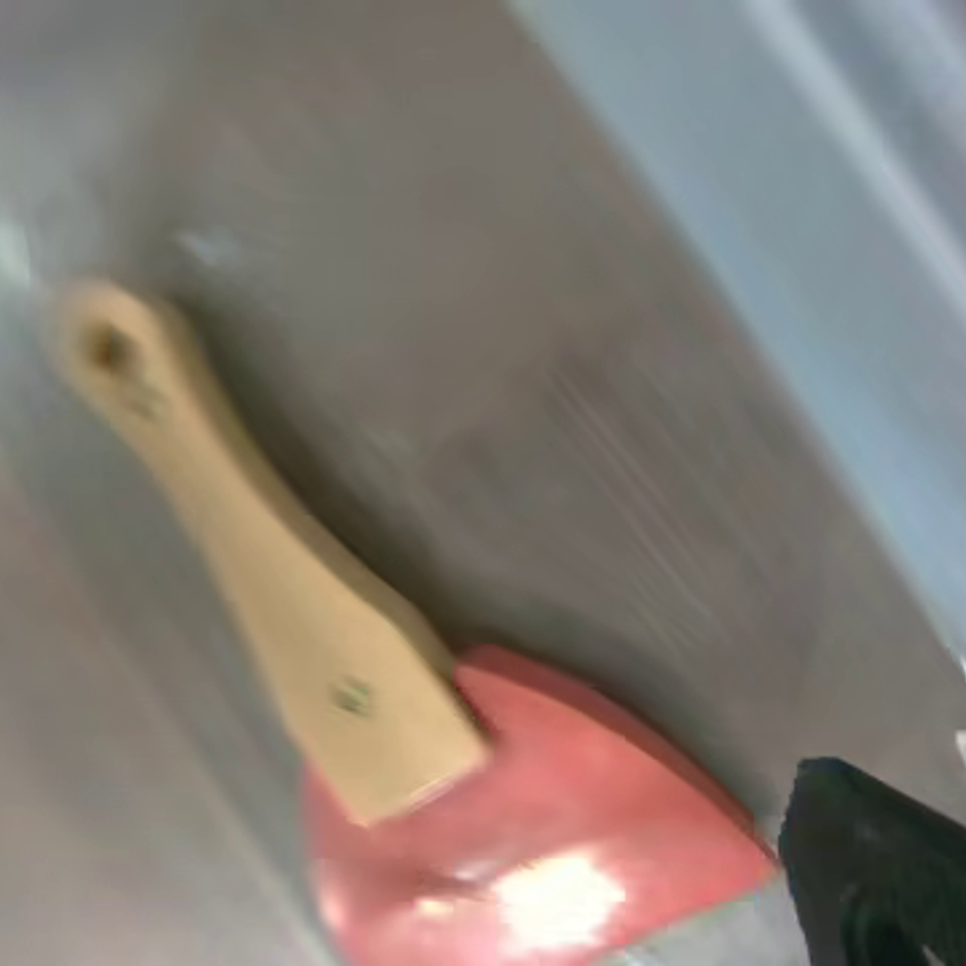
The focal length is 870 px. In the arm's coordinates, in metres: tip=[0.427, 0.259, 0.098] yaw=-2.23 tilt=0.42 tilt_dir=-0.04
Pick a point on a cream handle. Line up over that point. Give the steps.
Cream handle: at (352, 658)
Where the gripper would land: (477, 600)
Offset right in the image ≈ -0.022 m
Offset up in the image ≈ -0.009 m
Image right, in the arm's axes = (cos(yaw), sin(yaw)) = (cos(-2.23), sin(-2.23)) = (-0.612, -0.790)
Image up, in the arm's axes = (-sin(yaw), cos(yaw)) = (0.790, -0.612)
Move = offset right × image right + offset up × image up = -0.022 × (-0.612, -0.790) + (-0.009) × (0.790, -0.612) = (0.006, 0.023) m
Target = tip + move = (0.427, 0.259) + (0.006, 0.023) = (0.433, 0.282) m
Length of the move = √(0.006² + 0.023²) = 0.024 m
Lined up to begin with (within 0.02 m)? 0.024 ≥ 0.02, so no
